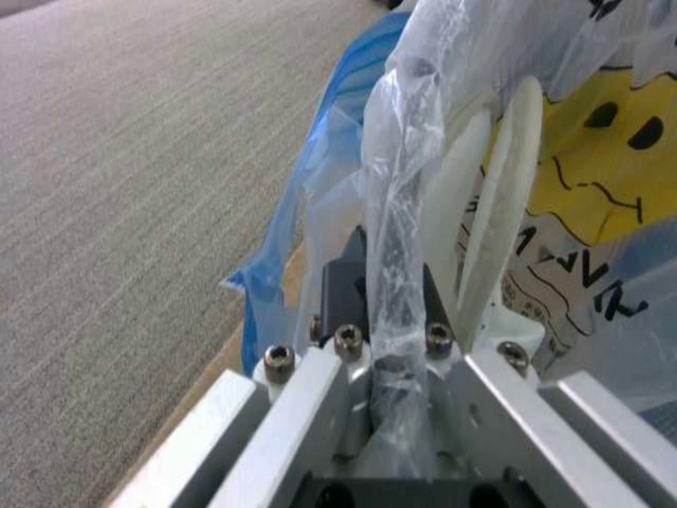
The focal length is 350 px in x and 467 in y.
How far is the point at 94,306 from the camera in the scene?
25.50 inches

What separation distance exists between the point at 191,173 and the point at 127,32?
0.967 metres

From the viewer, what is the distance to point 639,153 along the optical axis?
173 millimetres

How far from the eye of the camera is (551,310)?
0.244 metres

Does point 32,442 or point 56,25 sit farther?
point 56,25

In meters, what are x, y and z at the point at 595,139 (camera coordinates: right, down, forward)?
(0.134, -0.044, 0.180)

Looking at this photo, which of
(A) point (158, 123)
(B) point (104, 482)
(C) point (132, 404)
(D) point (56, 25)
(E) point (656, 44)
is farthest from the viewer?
(D) point (56, 25)

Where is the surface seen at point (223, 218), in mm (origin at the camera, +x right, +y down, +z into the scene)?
(-254, -58, 776)

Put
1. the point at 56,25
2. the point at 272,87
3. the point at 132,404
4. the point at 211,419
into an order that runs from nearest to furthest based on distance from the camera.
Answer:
the point at 211,419, the point at 132,404, the point at 272,87, the point at 56,25

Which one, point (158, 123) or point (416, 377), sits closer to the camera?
point (416, 377)

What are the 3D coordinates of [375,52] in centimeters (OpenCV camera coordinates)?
(1.8, -7.0, 16.2)

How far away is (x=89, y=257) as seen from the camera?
72.1cm

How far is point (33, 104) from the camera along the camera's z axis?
110.5cm

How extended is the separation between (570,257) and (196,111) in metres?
1.089

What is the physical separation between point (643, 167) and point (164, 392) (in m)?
0.596

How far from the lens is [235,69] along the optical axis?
1254mm

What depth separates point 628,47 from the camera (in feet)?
0.497

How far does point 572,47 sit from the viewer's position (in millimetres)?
152

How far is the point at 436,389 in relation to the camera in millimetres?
94

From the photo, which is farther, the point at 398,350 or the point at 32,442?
the point at 32,442

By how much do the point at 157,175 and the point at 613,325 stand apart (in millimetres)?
934

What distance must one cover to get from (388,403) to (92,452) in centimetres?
57.6

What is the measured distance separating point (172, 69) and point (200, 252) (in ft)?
2.660
